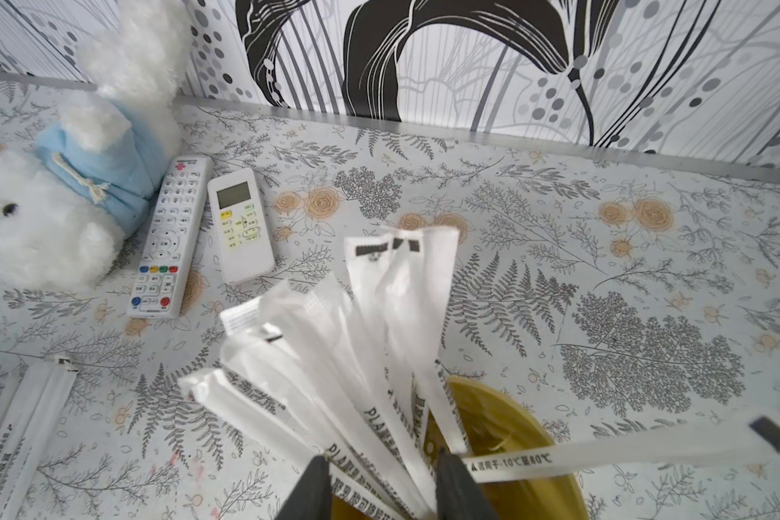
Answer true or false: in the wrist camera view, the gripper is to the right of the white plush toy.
true
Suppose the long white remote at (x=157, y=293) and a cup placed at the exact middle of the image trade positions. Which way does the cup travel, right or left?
left
